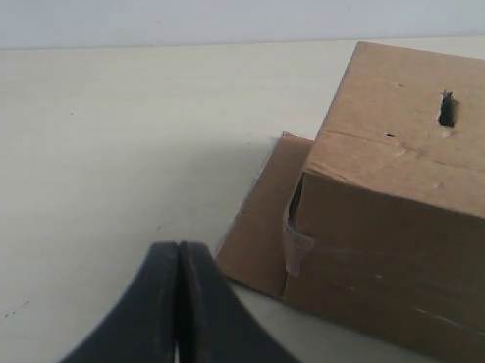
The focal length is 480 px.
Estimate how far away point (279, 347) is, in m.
0.075
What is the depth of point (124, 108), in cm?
53.6
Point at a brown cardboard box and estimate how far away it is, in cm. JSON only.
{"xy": [388, 238], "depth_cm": 26.3}
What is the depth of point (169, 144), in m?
0.477
